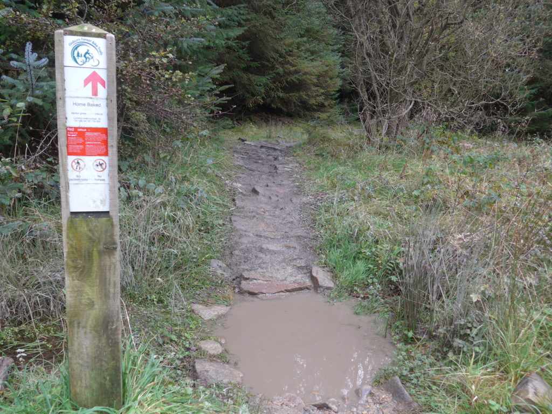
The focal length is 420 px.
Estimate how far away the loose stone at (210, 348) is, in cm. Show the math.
Edges: (197, 343), (223, 350)
Real size ≈ 19.3 cm
Size in pixels = √((223 - 197)² + (350 - 343)²) = 27 px
Depth = focal length × real size / size in pixels = 420 × 19.3 / 27 = 300.2 cm
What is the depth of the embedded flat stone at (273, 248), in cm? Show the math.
Edges: (261, 247), (283, 248)
Real size ≈ 25.5 cm
Size in pixels = √((283 - 261)² + (248 - 247)²) = 22 px
Depth = focal length × real size / size in pixels = 420 × 25.5 / 22 = 486.8 cm
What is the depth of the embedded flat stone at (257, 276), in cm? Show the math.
Edges: (241, 274), (277, 277)
Real size ≈ 36.2 cm
Size in pixels = √((277 - 241)² + (277 - 274)²) = 36 px
Depth = focal length × real size / size in pixels = 420 × 36.2 / 36 = 422.3 cm
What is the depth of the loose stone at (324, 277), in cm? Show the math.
Edges: (317, 266), (318, 288)
Real size ≈ 22.0 cm
Size in pixels = √((318 - 317)² + (288 - 266)²) = 22 px
Depth = focal length × real size / size in pixels = 420 × 22.0 / 22 = 420.0 cm
